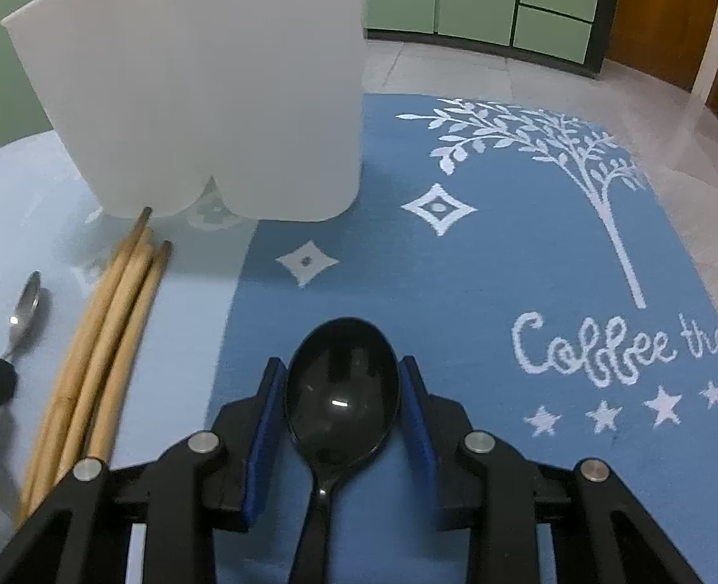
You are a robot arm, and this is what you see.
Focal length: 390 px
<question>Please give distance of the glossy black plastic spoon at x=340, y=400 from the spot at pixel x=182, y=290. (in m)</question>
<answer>0.088 meters.</answer>
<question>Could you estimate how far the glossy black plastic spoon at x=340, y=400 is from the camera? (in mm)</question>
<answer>111 millimeters.</answer>
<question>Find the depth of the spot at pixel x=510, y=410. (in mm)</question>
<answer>123 millimeters.</answer>
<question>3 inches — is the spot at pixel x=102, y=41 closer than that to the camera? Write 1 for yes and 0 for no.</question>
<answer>0</answer>
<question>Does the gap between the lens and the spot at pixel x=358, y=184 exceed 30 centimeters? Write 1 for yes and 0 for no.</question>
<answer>0</answer>
